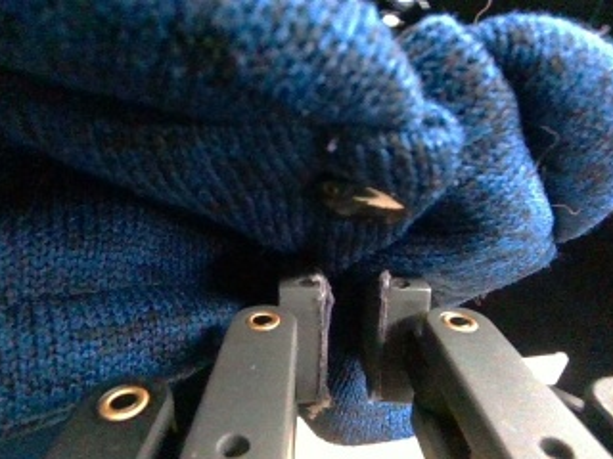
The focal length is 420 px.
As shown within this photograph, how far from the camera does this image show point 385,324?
8.2cm

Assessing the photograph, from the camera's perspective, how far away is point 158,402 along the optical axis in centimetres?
5.5

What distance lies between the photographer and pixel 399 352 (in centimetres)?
8.4

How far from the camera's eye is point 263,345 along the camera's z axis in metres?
0.066

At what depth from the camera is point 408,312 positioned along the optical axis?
0.083 meters

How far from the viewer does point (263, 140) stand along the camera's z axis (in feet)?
0.205

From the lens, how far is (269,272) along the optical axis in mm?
90

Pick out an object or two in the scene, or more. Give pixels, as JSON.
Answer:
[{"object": "blue knit", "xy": [181, 192]}]

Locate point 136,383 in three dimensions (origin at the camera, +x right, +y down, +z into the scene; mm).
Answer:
(-24, 22, 58)

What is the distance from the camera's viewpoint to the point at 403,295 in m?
0.082

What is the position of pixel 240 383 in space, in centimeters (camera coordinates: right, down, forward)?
(-0.9, 2.2, 5.9)
